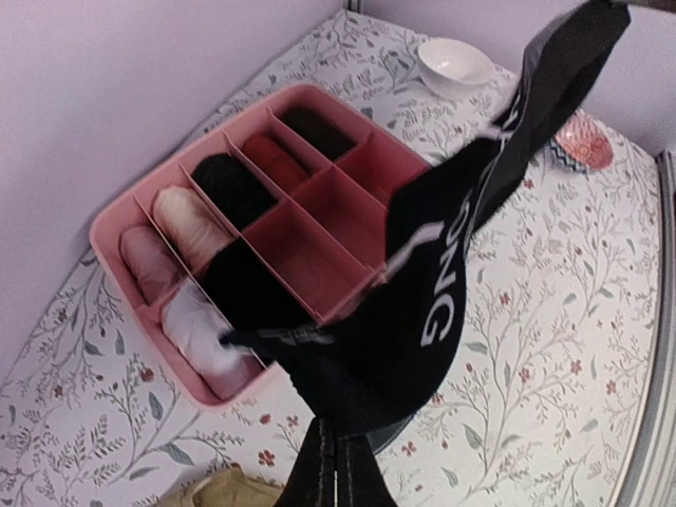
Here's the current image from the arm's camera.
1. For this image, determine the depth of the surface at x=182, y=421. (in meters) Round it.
The depth is 0.31 meters.
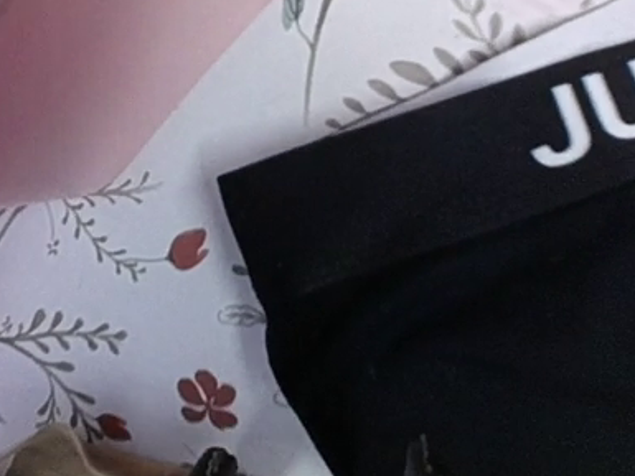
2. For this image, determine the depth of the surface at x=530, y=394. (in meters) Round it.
The depth is 0.12 meters.
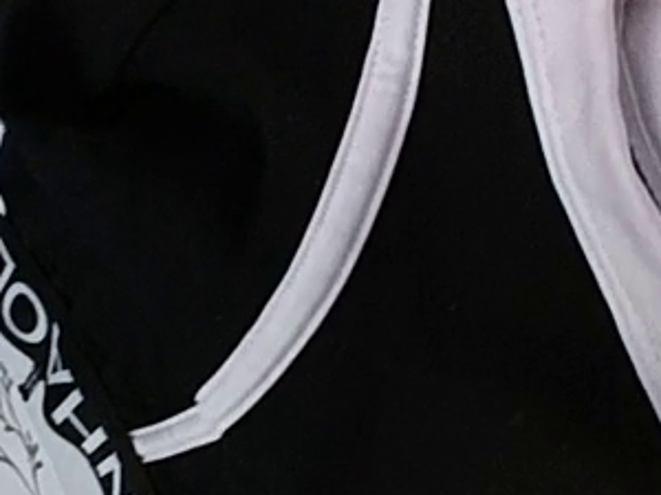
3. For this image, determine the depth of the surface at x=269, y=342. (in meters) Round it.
The depth is 0.16 meters.
